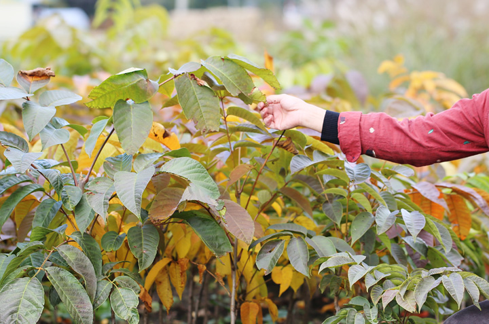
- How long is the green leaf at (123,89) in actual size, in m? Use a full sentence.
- In the real world, the longest dimension of the green leaf at (123,89) is about 0.150 meters.
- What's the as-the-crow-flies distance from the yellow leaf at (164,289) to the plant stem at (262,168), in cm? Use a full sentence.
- The yellow leaf at (164,289) and the plant stem at (262,168) sit about 35.5 centimeters from each other.
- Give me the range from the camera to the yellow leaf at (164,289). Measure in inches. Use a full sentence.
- The distance from the camera to the yellow leaf at (164,289) is 64.1 inches.
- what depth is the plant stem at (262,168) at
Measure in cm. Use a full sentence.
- The plant stem at (262,168) is at a depth of 159.8 centimeters.
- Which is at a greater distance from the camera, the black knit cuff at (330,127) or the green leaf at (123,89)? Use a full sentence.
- Of the black knit cuff at (330,127) and the green leaf at (123,89), the one farther from the camera is the black knit cuff.
